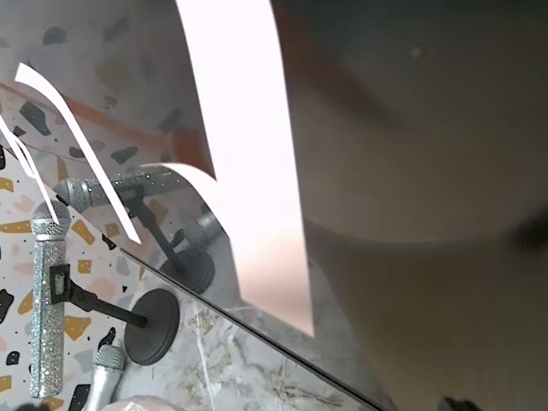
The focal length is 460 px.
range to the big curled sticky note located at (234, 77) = 90 millimeters.
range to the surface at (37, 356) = 589 millimeters.
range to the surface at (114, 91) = 132 millimeters.
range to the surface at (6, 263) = 716 millimeters.
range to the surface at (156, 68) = 106 millimeters.
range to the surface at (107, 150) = 187 millimeters.
